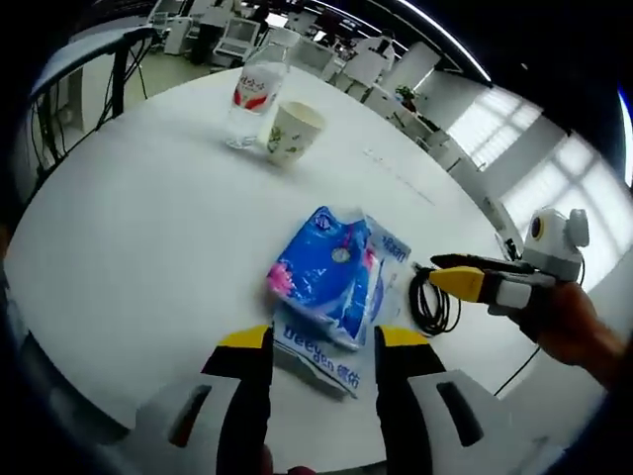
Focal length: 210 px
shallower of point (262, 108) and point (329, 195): Point (262, 108).
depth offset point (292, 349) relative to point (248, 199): -0.09m.
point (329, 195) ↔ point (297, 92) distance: 0.43m.
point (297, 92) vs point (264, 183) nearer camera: Point (264, 183).
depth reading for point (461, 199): 0.88m.
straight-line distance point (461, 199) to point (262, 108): 1.02m.
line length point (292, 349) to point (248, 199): 0.17m.
